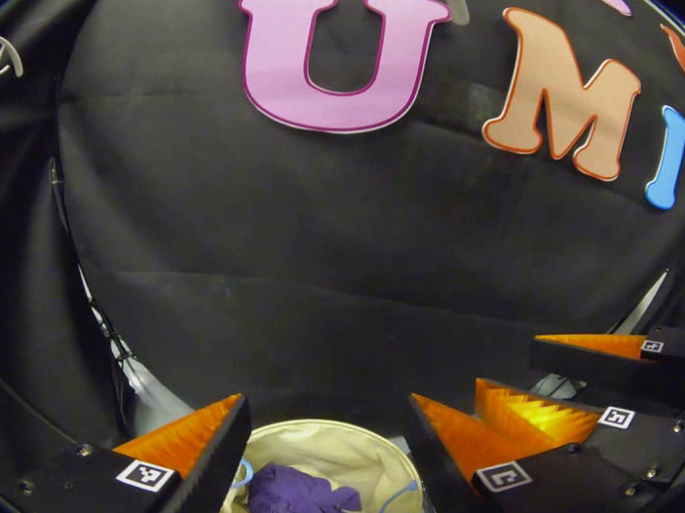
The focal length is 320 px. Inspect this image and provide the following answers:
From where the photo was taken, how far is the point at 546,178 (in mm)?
397

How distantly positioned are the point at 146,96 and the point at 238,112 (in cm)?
16.0

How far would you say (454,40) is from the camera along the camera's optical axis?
1.000 ft

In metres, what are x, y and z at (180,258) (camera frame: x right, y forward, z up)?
(-0.263, 0.459, -0.002)

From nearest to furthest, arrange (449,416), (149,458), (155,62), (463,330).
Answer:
(149,458) → (449,416) → (155,62) → (463,330)

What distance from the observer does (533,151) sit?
0.374 meters

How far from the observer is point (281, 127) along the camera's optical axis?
1.269 ft

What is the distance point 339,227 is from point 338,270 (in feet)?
0.251

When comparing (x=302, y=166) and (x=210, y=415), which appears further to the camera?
(x=302, y=166)

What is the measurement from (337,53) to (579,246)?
0.546 metres

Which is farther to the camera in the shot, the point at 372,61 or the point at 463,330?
the point at 463,330

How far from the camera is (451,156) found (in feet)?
1.300

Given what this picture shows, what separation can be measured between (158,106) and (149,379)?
2.719 feet

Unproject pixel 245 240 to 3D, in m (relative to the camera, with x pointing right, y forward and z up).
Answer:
(-0.147, 0.454, 0.027)

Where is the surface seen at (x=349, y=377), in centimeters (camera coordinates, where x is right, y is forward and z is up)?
(1.5, 57.2, -27.0)

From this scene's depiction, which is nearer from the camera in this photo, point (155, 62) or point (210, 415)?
point (210, 415)

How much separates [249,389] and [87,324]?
1.341 ft

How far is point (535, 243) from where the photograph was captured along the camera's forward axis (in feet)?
1.499

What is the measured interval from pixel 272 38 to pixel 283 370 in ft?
2.105

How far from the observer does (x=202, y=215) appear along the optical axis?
43.4 centimetres

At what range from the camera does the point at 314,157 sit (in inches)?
15.95

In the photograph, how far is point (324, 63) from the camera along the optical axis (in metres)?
0.347

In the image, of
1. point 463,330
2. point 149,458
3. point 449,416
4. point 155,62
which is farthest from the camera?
point 463,330
